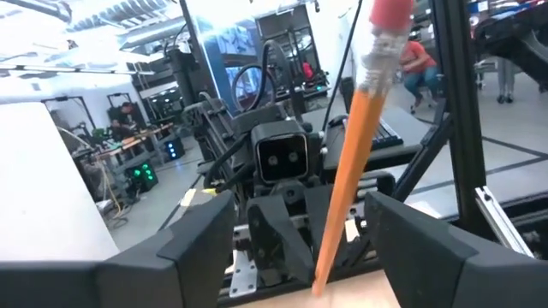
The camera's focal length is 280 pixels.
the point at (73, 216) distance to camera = 0.362 m
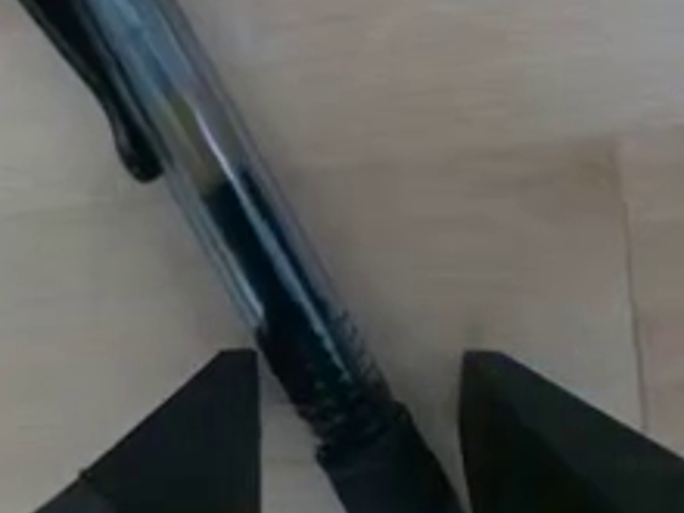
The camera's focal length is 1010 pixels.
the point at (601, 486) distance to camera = 0.076 m
